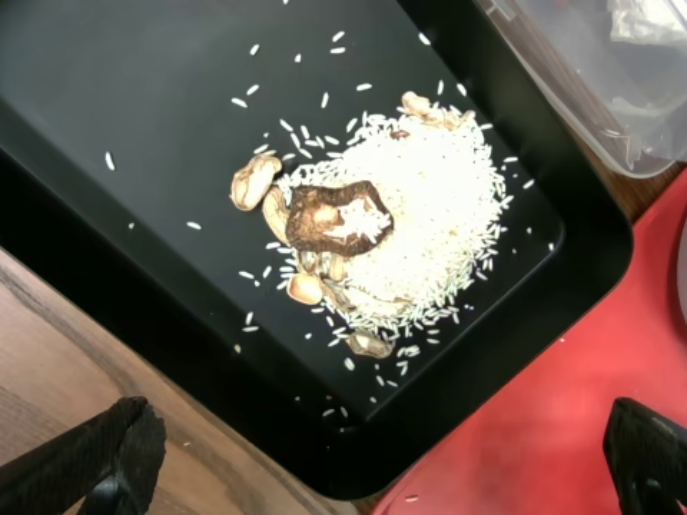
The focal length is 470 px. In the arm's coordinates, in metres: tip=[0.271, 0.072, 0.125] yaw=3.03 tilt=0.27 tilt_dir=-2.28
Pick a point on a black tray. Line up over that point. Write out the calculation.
Black tray: pixel (85, 100)
Where the gripper would land: (340, 269)
Error right in the picture ~ -0.105 m
Error up in the picture ~ 0.073 m
Picture right, in the arm's axes = (cos(yaw), sin(yaw)) = (cos(3.03), sin(3.03)) = (-0.994, 0.111)
Picture up, in the arm's axes = (-sin(yaw), cos(yaw)) = (-0.111, -0.994)
Move = error right * picture right + error up * picture up = -0.105 * (-0.994, 0.111) + 0.073 * (-0.111, -0.994) = (0.096, -0.084) m
Goal = tip + move = (0.271, 0.072) + (0.096, -0.084) = (0.367, -0.012) m
Length of the move = sqrt(0.096**2 + (-0.084)**2) = 0.128 m
Lined up before the move (within 0.02 m)? 0.128 >= 0.02, so no
